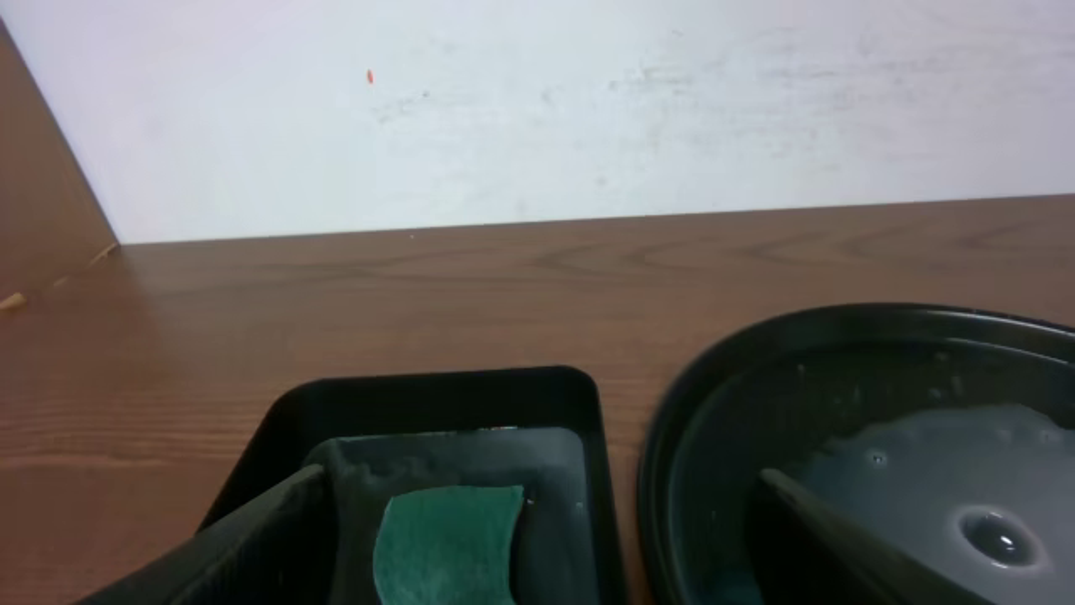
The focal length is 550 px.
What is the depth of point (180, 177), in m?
0.60
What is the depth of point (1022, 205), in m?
0.56
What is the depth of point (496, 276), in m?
0.52
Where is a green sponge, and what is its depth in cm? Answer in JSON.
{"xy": [442, 552], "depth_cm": 23.6}
